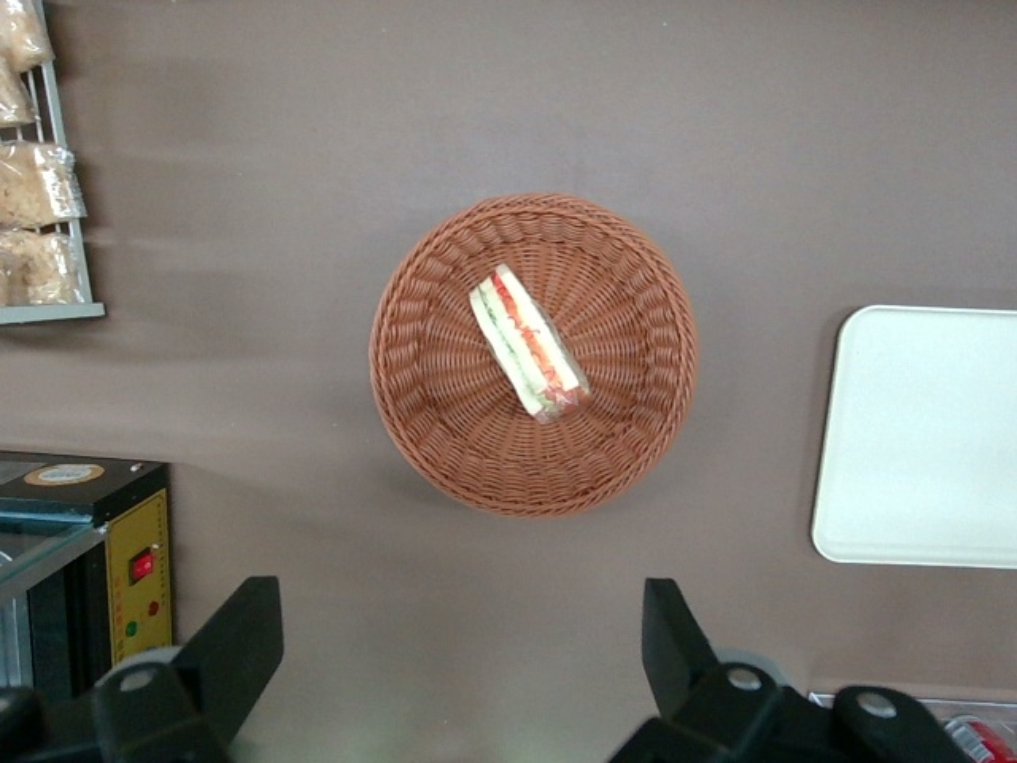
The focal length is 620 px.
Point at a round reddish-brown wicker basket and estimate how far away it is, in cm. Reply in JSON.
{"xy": [413, 414], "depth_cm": 58.5}
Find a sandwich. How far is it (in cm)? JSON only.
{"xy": [529, 344], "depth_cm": 50.4}
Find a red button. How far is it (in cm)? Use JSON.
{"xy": [142, 566], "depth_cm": 58.3}
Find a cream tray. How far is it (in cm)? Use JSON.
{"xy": [930, 437], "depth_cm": 61.9}
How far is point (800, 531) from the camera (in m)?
0.640
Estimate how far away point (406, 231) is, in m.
0.587
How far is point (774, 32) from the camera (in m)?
0.554
